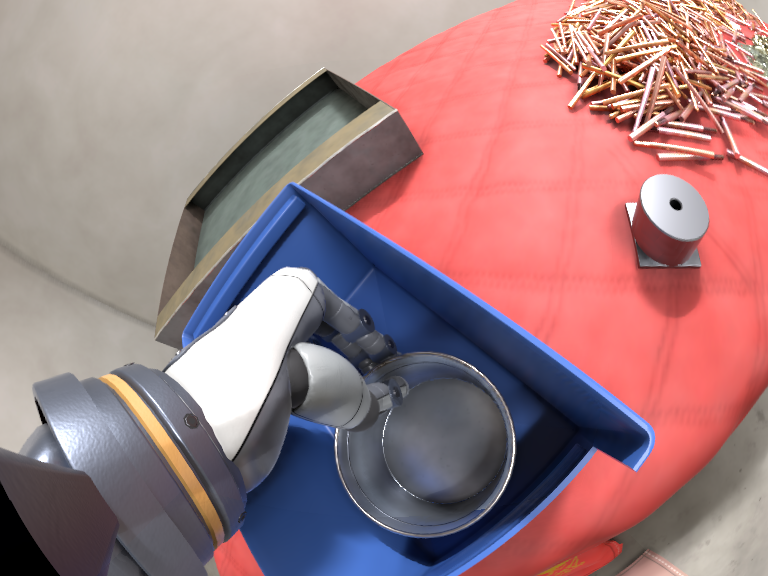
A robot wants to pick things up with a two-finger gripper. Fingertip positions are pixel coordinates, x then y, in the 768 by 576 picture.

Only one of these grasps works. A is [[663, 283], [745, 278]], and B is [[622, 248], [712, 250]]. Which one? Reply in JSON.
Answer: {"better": "B", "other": "slips"}

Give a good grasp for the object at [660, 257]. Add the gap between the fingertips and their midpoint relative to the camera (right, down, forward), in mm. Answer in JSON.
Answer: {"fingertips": [[623, 246], [710, 241]], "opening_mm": 85, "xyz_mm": [213, -33, 141]}

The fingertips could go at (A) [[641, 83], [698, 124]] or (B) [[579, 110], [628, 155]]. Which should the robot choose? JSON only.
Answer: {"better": "A", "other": "misses"}

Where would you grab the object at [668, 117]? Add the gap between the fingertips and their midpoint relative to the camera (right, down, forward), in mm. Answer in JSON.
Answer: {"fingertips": [[646, 68], [688, 96]], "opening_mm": 66, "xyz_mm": [302, -221, 144]}

